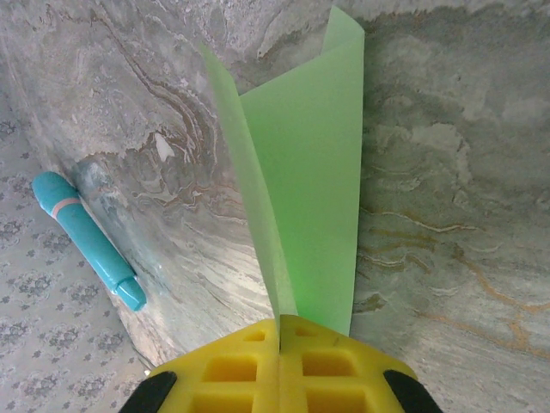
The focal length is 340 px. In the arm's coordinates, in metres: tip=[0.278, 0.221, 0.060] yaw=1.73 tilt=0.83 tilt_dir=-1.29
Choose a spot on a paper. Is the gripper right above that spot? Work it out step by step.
Paper: pixel (293, 131)
Spot straight below the gripper: (373, 259)
Error right in the picture ≈ -0.033 m
Error up in the picture ≈ 0.043 m
Picture right, in the arm's axes = (cos(yaw), sin(yaw)) = (cos(1.73), sin(1.73)) = (-0.159, 0.987)
Picture up, in the arm's axes = (-sin(yaw), cos(yaw)) = (-0.987, -0.159)
Move = error right × picture right + error up × picture up = -0.033 × (-0.159, 0.987) + 0.043 × (-0.987, -0.159) = (-0.037, -0.039) m
New position = tip + move = (0.278, 0.221) + (-0.037, -0.039) = (0.241, 0.182) m
Length of the move = √((-0.037)² + (-0.039)²) = 0.054 m
Lined up (within 0.02 m)? 0.054 ≥ 0.02, so no
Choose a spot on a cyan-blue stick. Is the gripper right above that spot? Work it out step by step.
Cyan-blue stick: pixel (58, 198)
Spot straight below the gripper: (373, 259)
Error right in the picture ≈ -0.421 m
Error up in the picture ≈ -0.122 m, after correcting for the viewing angle (in raw pixels, the point is above the landing spot)
Picture right, in the arm's axes = (cos(yaw), sin(yaw)) = (cos(1.73), sin(1.73)) = (-0.159, 0.987)
Picture up, in the arm's axes = (-sin(yaw), cos(yaw)) = (-0.987, -0.159)
Move = error right × picture right + error up × picture up = -0.421 × (-0.159, 0.987) + (-0.122) × (-0.987, -0.159) = (0.187, -0.396) m
New position = tip + move = (0.278, 0.221) + (0.187, -0.396) = (0.465, -0.175) m
Length of the move = √(0.187² + (-0.396)²) = 0.438 m
Lined up (within 0.02 m)? 0.438 ≥ 0.02, so no
